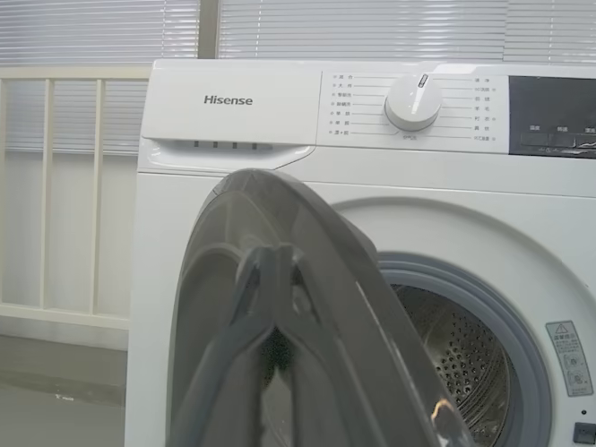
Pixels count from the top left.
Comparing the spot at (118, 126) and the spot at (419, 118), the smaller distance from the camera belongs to the spot at (419, 118).
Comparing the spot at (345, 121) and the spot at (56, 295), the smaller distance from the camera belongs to the spot at (345, 121).
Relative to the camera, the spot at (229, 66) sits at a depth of 495 millimeters.
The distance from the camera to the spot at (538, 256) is 465 millimeters.
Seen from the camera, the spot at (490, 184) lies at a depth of 454 millimeters.
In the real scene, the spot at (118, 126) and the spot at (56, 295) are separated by 616 millimeters, point to point.
